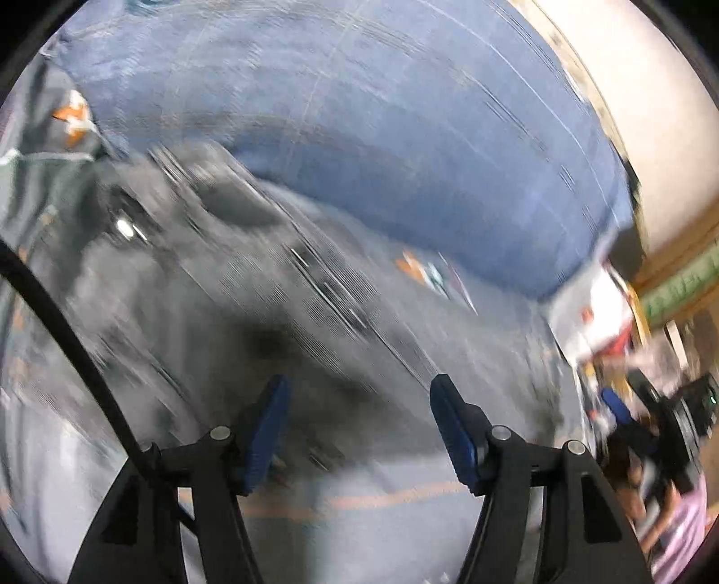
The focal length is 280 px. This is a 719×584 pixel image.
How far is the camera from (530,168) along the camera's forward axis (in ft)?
1.104

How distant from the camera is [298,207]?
0.871ft

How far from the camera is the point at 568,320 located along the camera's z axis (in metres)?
0.523

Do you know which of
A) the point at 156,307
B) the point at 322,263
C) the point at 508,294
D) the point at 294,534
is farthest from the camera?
the point at 508,294

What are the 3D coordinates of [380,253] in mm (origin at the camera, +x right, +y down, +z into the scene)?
(24, -57, 295)

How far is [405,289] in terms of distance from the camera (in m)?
0.285

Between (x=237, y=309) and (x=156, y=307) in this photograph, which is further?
(x=237, y=309)

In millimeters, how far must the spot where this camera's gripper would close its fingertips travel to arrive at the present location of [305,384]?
64

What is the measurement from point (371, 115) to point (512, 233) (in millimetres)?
317

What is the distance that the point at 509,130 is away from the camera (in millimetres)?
290

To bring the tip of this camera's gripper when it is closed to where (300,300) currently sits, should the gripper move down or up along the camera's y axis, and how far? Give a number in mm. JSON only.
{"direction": "up", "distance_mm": 39}

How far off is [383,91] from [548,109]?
0.278 metres

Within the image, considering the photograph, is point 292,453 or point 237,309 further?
point 237,309

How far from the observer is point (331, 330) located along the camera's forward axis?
21.3 cm

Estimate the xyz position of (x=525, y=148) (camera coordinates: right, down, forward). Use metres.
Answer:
(0.255, -0.240, 0.312)

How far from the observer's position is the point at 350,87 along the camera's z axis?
0.226 metres

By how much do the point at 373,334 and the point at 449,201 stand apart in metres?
0.242

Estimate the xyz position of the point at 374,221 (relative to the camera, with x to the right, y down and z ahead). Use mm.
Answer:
(21, -114, 360)

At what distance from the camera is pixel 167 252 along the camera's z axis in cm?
16.4

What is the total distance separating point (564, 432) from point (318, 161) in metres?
0.577

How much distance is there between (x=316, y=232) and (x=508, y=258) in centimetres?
38.4

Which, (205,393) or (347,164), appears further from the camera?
(347,164)

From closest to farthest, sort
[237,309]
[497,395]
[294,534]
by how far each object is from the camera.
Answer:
[294,534], [237,309], [497,395]

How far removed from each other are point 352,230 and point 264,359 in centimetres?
17.6

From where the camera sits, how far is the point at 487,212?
0.381 meters

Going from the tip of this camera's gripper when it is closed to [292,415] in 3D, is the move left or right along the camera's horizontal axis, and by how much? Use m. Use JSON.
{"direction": "left", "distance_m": 0.043}

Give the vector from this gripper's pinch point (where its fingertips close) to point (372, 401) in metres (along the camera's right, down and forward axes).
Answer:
(0.010, 0.038, 0.070)
